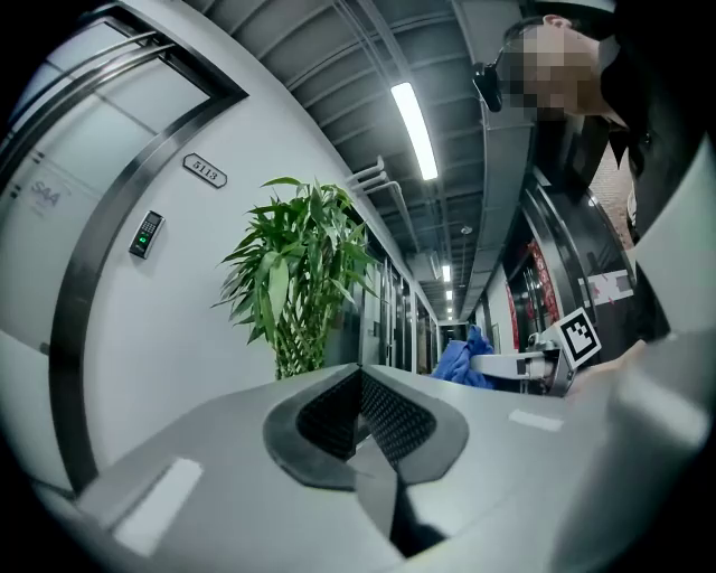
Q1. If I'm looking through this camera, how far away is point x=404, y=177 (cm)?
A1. About 219.9 cm.

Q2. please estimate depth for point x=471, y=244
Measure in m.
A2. 3.257 m.

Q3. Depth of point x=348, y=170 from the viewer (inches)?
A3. That's 80.8 in.

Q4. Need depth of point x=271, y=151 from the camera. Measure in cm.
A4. 97.6 cm.

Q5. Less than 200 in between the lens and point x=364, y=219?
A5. Yes.

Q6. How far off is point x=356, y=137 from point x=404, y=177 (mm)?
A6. My estimate is 899 mm.

